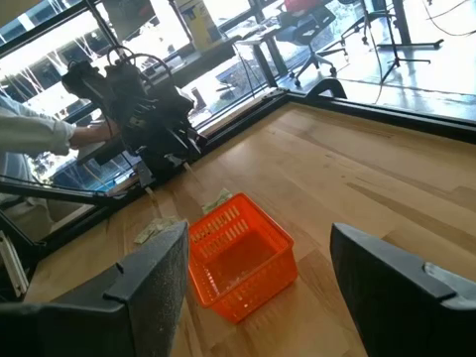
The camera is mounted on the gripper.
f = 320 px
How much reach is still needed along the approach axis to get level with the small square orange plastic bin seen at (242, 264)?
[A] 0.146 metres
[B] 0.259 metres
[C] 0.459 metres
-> [B]
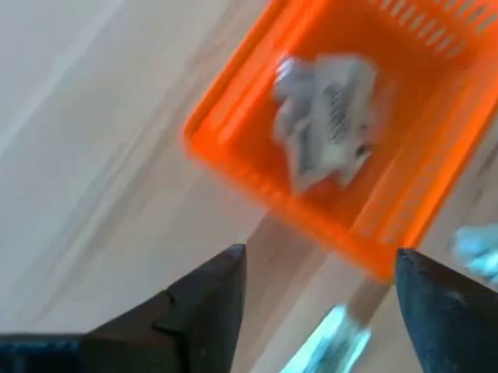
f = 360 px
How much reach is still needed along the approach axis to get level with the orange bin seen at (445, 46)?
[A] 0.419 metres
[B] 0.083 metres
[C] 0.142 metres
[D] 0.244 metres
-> [C]
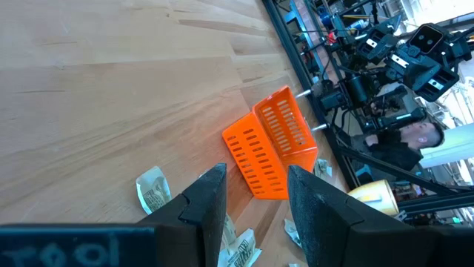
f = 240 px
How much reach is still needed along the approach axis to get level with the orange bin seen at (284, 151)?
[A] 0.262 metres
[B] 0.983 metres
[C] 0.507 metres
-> [A]
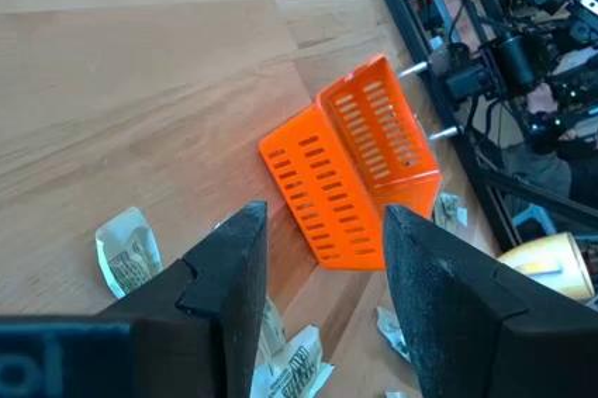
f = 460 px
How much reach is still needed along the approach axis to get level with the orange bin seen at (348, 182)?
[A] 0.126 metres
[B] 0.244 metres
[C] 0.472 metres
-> [A]
